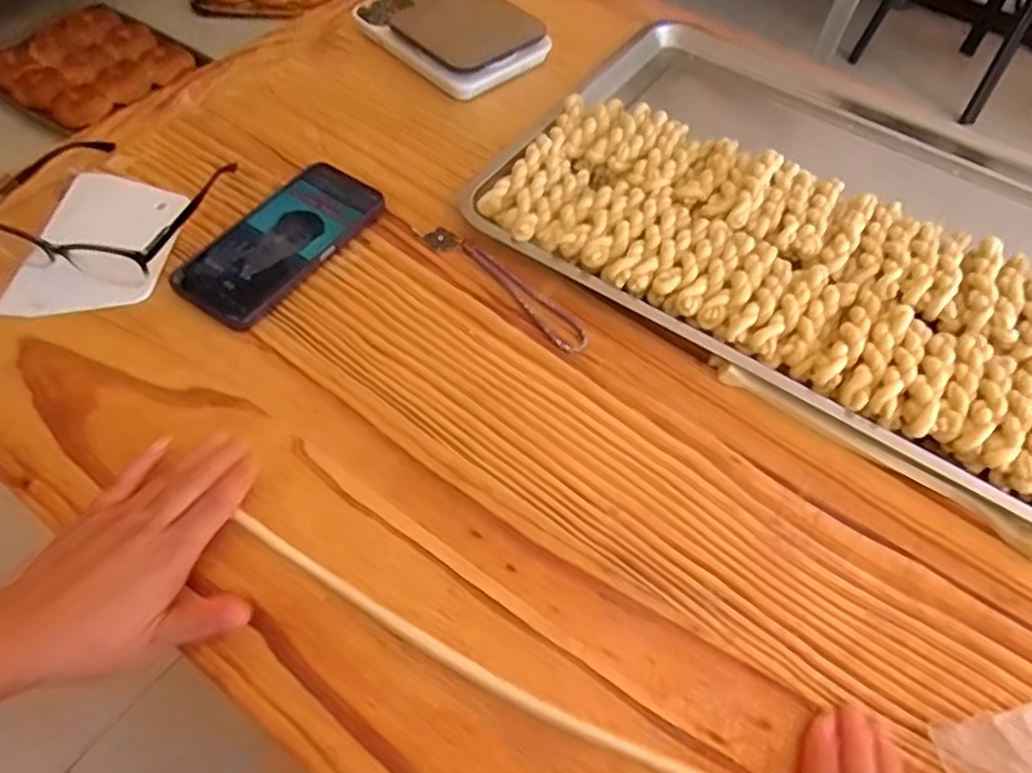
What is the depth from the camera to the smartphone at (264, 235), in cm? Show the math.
Edge pixels: (200, 310), (353, 177)
Real size parallel to the image plane ≈ 15.3 cm
Apparent size = √((353 - 200)² + (310 - 177)²) = 203 px
Focal length ≈ 690 px
Depth = focal length · real size / apparent size = 690 · 15.3 / 203 = 52.0 cm
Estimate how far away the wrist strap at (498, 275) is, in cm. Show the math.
Edge pixels: (408, 225), (579, 353)
Real size parallel to the image plane ≈ 16.3 cm
Apparent size = √((579 - 408)² + (353 - 225)²) = 214 px
Depth = focal length · real size / apparent size = 690 · 16.3 / 214 = 52.6 cm
